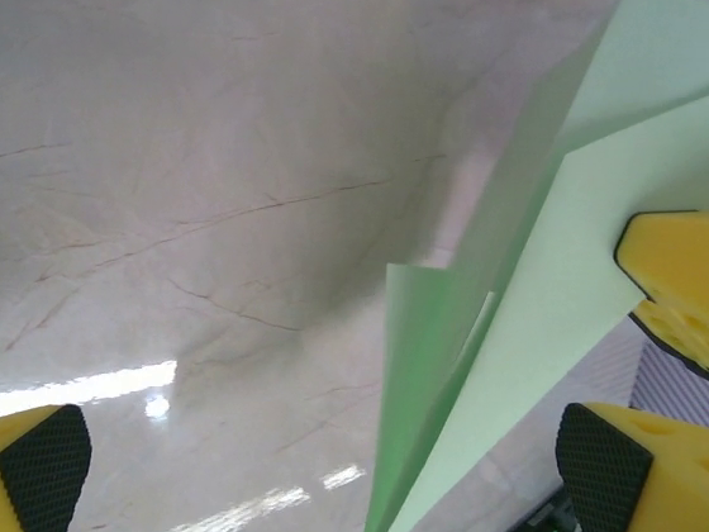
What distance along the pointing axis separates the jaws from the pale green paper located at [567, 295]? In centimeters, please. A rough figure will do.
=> Around 5 cm
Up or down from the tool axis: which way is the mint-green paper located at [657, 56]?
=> Up
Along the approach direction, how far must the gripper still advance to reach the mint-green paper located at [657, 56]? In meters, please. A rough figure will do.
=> Around 0.08 m
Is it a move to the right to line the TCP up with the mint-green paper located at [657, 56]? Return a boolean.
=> True
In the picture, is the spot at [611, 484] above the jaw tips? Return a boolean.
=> False
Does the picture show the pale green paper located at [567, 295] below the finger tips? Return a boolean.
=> False
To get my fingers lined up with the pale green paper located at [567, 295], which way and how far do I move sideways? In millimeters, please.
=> Right: 70 mm
